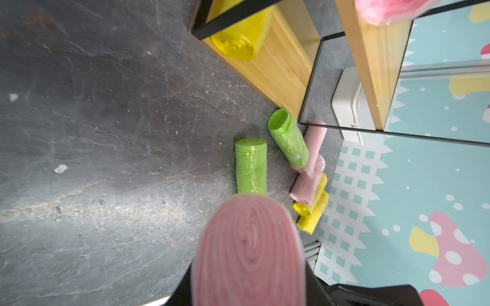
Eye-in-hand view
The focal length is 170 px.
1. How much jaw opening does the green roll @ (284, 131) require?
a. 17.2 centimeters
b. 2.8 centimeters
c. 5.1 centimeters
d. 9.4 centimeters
c. 5.1 centimeters
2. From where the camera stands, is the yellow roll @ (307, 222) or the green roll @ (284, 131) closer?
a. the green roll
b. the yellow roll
a. the green roll
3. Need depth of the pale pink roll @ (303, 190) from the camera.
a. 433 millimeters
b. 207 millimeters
a. 433 millimeters
